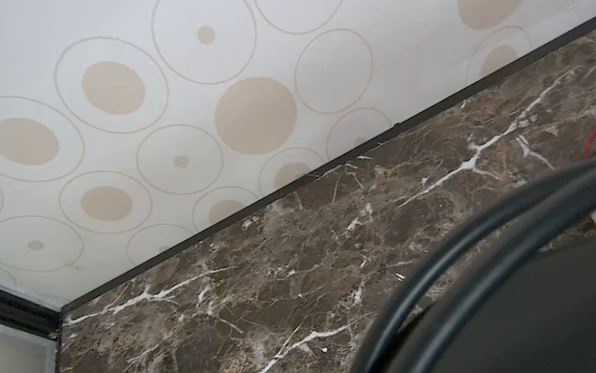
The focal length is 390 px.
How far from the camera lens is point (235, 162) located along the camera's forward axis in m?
0.562

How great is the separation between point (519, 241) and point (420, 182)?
0.439 m

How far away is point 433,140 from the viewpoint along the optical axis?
517 mm

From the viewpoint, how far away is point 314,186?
55.4cm

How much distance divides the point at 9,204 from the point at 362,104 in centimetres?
45.0

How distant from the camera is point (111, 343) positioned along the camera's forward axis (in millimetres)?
543

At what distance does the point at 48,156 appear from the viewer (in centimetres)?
48.8

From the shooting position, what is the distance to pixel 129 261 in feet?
2.047

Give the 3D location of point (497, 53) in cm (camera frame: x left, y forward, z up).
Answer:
(-28.5, 55.4, 17.3)

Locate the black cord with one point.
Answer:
(441, 251)

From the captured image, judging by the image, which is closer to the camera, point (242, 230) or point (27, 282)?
point (242, 230)

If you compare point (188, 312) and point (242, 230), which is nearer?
point (188, 312)

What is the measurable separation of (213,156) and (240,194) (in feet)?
0.248

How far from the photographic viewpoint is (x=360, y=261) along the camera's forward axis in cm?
46.1

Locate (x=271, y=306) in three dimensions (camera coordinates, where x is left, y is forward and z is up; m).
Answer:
(0.030, 0.476, -0.139)

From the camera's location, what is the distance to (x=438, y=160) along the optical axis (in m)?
0.495

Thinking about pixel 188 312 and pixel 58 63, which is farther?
pixel 188 312

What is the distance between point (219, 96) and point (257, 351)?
0.284 metres
